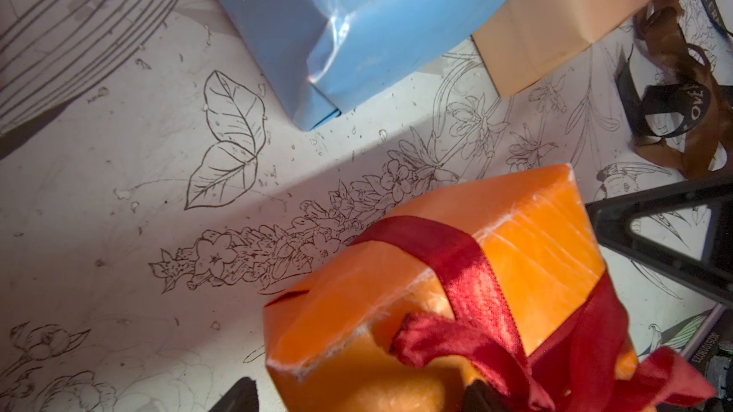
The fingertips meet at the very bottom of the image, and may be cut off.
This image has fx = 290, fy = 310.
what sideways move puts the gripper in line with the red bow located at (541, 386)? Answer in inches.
right: 2.4 in
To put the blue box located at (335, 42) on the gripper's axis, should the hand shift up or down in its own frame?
up
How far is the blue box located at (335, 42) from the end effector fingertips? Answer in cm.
approximately 10.6 cm
